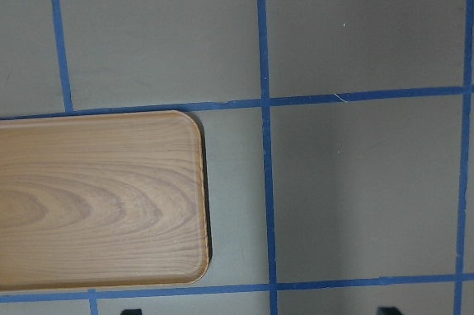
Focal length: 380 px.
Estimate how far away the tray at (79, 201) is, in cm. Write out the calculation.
Actual size ≈ 22.5 cm
Edge pixels: (79, 116), (89, 286)
Apparent size = √((89 - 79)² + (286 - 116)²) = 170 px
Distance = focal length × actual size / apparent size = 380 × 22.5 / 170 = 50.3 cm
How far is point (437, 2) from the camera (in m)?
0.445
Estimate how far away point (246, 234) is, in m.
0.497
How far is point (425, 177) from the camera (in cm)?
48.0
